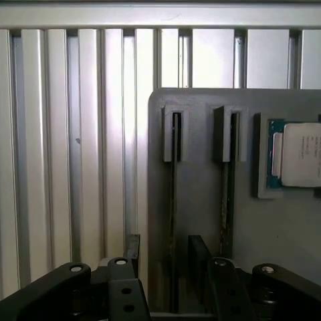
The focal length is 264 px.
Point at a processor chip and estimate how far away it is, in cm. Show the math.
Pixel: (308, 154)
Edges: (306, 187), (307, 122)
Apparent span = sqrt((307 - 306)^2 + (187 - 122)^2) = 65 px
True span ≈ 4.3 cm
Distance = focal length * true span / apparent span = 264 * 4.3 / 65 = 17.5 cm
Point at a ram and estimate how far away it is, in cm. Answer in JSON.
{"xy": [173, 202], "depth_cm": 18.5}
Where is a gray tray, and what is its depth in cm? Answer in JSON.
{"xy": [304, 234], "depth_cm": 18.9}
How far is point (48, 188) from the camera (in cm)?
19.6
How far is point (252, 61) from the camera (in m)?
0.19
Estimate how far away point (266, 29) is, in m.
0.19
